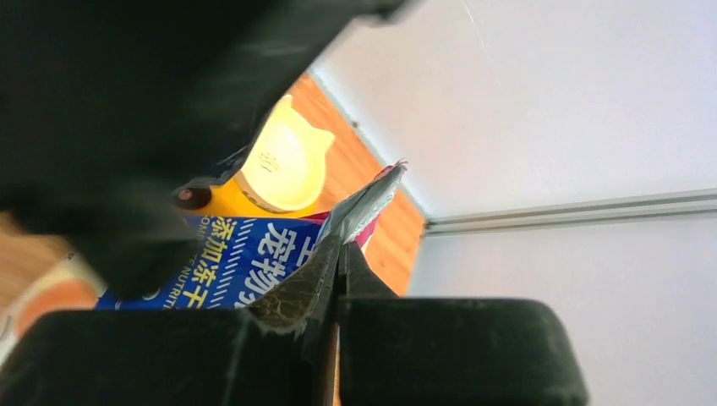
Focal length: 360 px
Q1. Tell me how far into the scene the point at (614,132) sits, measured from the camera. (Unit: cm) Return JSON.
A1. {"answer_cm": 50.3}

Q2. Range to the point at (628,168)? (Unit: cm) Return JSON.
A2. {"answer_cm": 54.4}

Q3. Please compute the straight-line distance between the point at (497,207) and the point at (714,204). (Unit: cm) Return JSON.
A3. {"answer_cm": 30.5}

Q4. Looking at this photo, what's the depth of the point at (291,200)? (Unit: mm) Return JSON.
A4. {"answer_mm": 437}

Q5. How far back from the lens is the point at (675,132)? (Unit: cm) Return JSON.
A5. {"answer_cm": 47.6}

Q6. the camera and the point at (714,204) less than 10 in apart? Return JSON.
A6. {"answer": false}

